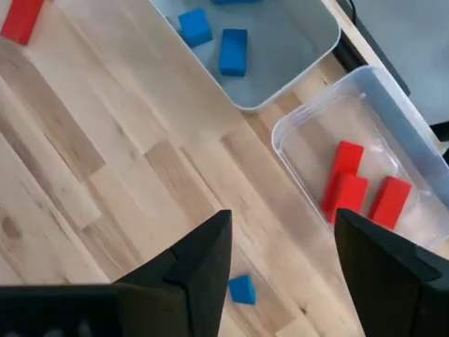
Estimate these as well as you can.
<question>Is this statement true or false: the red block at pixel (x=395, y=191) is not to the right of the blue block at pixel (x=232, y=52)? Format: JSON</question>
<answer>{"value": "false"}</answer>
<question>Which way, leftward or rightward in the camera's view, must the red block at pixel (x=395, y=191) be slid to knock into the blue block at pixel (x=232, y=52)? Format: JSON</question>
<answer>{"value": "leftward"}</answer>
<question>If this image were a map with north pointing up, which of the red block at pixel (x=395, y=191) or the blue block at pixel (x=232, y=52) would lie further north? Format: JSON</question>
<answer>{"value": "the blue block"}</answer>
